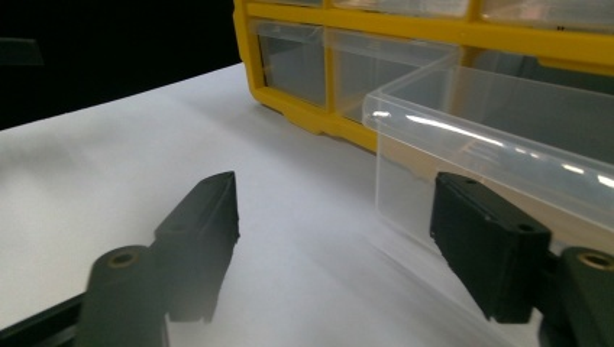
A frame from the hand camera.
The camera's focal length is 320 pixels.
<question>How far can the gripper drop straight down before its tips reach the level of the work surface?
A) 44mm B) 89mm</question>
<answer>B</answer>
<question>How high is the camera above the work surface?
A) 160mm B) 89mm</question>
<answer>A</answer>
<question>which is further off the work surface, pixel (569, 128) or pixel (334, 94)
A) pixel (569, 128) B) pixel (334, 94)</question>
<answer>A</answer>
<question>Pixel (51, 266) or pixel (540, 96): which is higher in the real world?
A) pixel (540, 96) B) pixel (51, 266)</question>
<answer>A</answer>
